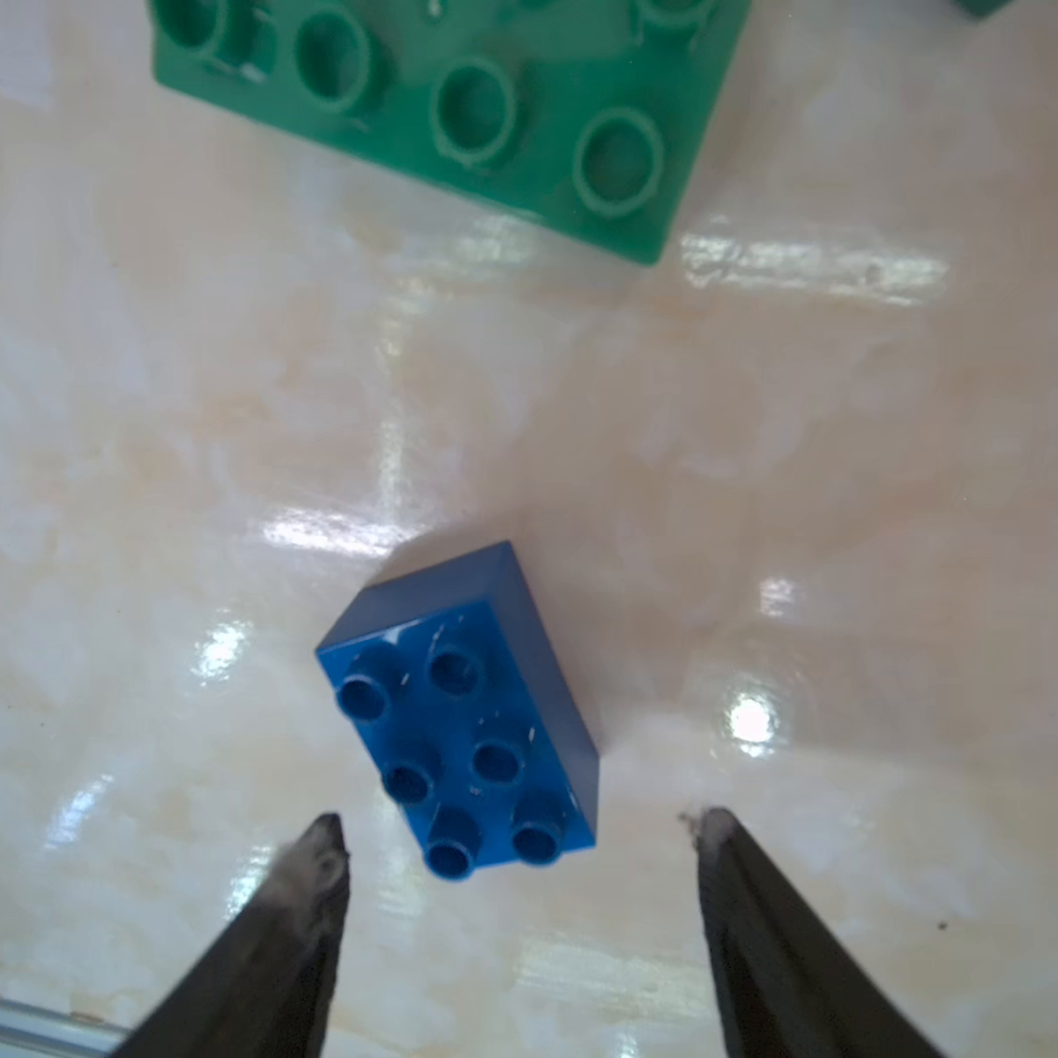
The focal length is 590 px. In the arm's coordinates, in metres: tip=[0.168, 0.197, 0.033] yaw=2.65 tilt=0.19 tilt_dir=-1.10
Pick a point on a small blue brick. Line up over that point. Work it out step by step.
Small blue brick: pixel (438, 663)
Going straight down, the gripper lands at: (516, 841)
Error right in the image ≈ -0.012 m
Error up in the image ≈ 0.030 m
Image right, in the arm's axes = (cos(yaw), sin(yaw)) = (cos(2.65), sin(2.65)) = (-0.882, 0.472)
Image up, in the arm's axes = (-sin(yaw), cos(yaw)) = (-0.472, -0.882)
Move = error right × image right + error up × image up = -0.012 × (-0.882, 0.472) + 0.030 × (-0.472, -0.882) = (-0.004, -0.032) m
New position = tip + move = (0.168, 0.197) + (-0.004, -0.032) = (0.164, 0.165) m
Length of the move = √((-0.004)² + (-0.032)²) = 0.032 m
Already lined up (within 0.02 m)? 0.032 ≥ 0.02, so no
